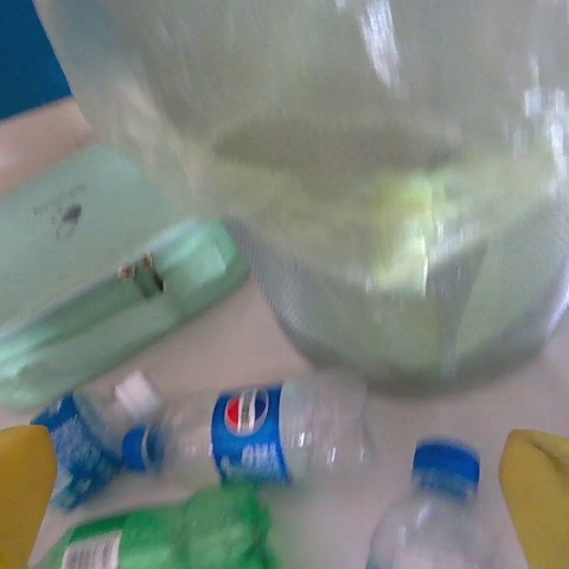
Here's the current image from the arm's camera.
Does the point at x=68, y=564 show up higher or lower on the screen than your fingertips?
lower
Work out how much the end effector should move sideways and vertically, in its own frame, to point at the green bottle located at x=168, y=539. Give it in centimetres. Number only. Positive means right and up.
(-5.2, -13.8)
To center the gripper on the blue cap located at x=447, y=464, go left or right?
right
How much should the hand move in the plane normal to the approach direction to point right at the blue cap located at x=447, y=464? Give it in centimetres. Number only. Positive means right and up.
(8.5, -11.2)
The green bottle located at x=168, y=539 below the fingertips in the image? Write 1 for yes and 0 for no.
1
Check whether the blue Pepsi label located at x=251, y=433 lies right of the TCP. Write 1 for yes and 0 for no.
0
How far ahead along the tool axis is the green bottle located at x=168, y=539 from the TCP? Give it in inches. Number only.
2.9
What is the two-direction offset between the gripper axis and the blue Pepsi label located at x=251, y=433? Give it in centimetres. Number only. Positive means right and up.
(-1.3, -11.4)
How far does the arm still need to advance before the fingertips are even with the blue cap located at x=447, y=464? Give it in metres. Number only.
0.098
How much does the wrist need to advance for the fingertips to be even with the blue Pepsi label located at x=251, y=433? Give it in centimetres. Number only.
12.1
